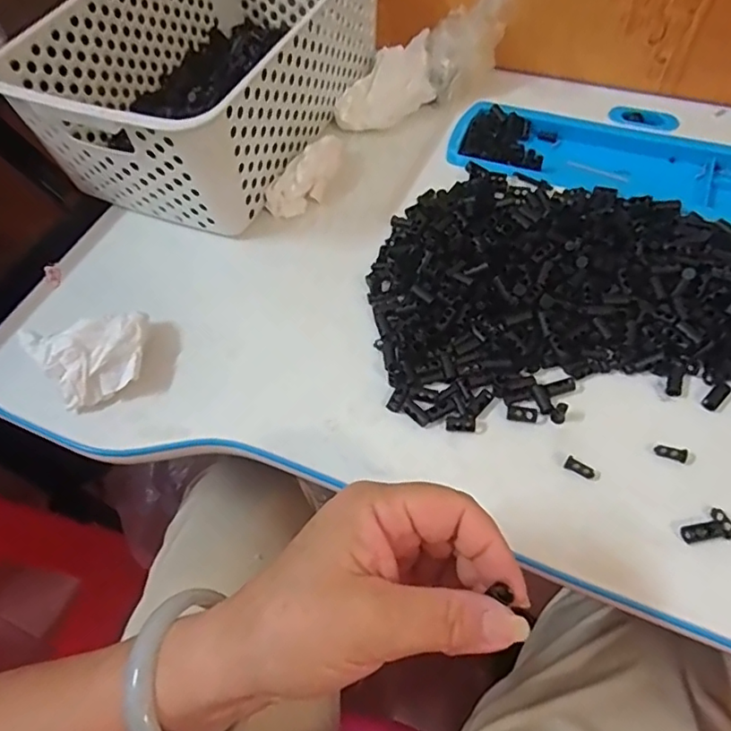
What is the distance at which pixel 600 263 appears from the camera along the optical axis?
38.2cm

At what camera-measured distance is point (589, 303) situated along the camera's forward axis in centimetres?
36.8

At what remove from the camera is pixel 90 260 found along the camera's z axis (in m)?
0.452

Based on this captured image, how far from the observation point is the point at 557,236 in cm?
38.9

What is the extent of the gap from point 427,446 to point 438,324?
8.3 centimetres

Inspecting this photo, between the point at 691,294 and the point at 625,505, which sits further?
the point at 691,294

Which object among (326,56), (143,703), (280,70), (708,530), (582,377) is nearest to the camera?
(143,703)

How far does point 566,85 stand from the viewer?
525 mm

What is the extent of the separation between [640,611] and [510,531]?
7.2cm

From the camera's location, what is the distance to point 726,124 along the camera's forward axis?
48.2 cm

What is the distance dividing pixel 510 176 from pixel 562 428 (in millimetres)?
225

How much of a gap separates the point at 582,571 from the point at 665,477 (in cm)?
7.7

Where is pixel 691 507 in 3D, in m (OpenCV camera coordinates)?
(0.180, 0.078, 0.306)

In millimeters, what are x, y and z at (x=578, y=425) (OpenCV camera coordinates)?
(130, 37, 338)

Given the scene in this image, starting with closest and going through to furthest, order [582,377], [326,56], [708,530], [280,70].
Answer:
1. [708,530]
2. [582,377]
3. [280,70]
4. [326,56]

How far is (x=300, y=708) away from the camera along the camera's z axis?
395mm

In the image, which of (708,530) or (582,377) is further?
(582,377)

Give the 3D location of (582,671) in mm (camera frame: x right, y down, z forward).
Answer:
(157, 221, 399)

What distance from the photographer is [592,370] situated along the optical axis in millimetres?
355

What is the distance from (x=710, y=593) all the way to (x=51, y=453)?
30.38 inches

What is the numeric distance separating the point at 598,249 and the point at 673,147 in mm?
174

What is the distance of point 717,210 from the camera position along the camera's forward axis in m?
0.432
